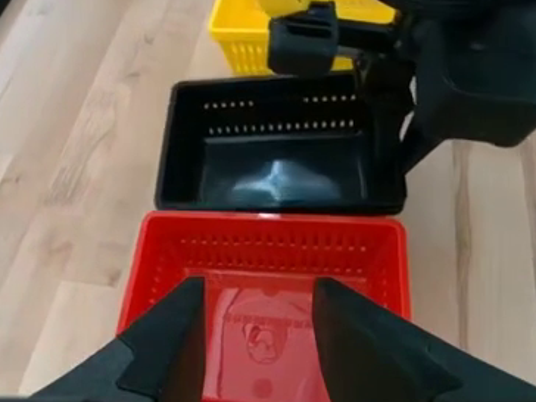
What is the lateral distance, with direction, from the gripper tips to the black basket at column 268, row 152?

Right: 3.1 cm

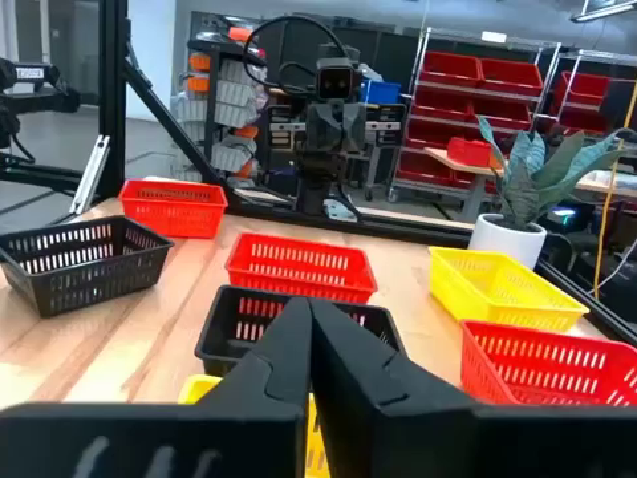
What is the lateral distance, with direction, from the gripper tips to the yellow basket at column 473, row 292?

Right: 20.7 cm

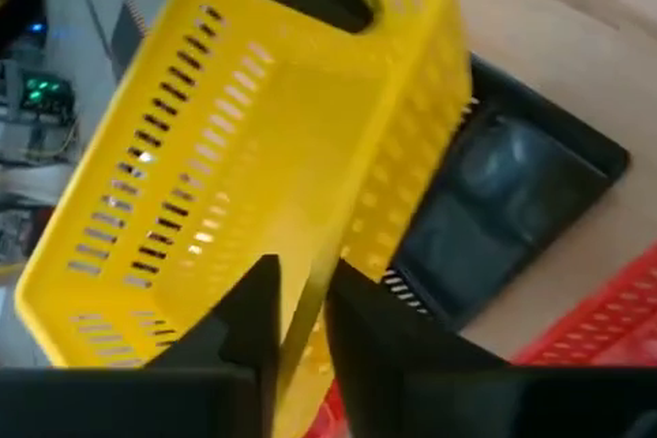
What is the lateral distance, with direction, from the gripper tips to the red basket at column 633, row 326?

Right: 15.4 cm

